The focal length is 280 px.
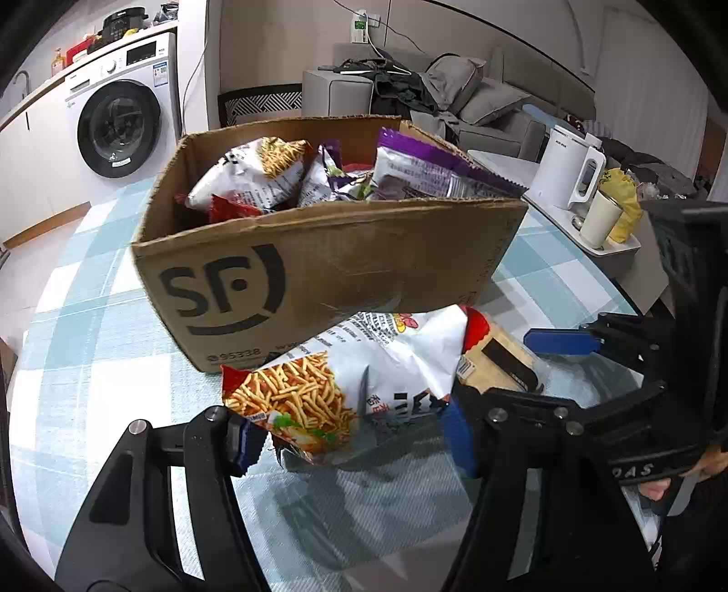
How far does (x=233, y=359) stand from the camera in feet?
0.545

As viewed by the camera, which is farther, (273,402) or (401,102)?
(401,102)

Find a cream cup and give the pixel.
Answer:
(600, 219)

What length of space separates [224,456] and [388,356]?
0.063 metres

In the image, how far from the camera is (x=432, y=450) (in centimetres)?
16.1

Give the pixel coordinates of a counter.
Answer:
(27, 98)

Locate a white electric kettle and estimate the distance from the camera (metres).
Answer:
(568, 169), 0.757 metres

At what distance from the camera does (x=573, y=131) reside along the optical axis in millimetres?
2079

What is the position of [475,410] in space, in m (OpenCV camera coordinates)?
(0.038, 0.040, 0.078)

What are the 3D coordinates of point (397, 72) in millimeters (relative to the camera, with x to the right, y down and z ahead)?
(249, -1300, 1352)

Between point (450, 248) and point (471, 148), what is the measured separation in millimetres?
1984

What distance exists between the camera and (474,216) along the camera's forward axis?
13.6cm

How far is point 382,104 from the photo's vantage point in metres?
1.377

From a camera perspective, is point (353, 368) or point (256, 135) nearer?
point (353, 368)

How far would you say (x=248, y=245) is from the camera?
10.9 cm

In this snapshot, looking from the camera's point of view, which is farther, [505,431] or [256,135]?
[256,135]

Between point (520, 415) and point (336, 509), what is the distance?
0.129 metres

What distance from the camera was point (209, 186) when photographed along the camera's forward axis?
18.4 cm

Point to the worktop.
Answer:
[90, 319]

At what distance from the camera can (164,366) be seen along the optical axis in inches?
7.18

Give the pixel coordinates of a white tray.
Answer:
(619,248)

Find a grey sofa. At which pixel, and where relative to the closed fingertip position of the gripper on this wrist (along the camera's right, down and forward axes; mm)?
[482, 114], offset (980, -1360, 1607)

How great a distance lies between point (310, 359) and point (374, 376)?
0.022 meters
